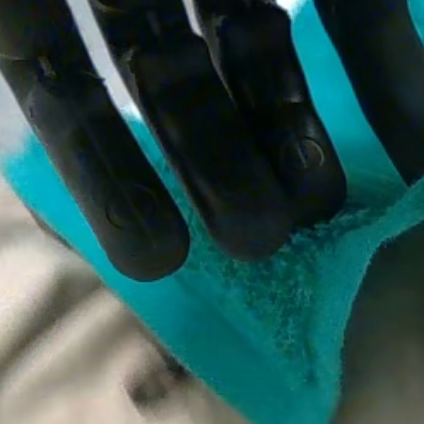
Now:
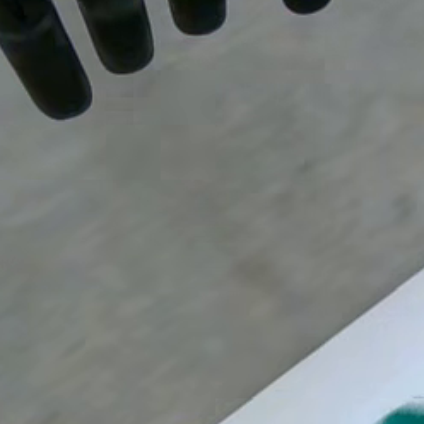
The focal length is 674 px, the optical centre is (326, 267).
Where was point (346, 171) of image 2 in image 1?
out of view
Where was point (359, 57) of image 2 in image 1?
out of view
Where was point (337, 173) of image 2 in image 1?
out of view
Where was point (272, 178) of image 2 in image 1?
out of view
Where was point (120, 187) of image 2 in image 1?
out of view
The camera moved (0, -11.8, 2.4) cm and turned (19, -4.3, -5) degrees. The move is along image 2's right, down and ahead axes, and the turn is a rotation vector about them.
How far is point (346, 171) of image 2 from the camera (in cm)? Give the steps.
In image 1: out of view, so can't triangulate
Depth by eye ≈ 72.7 cm
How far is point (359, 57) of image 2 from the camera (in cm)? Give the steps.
In image 1: out of view, so can't triangulate
Depth by eye ≈ 73.2 cm
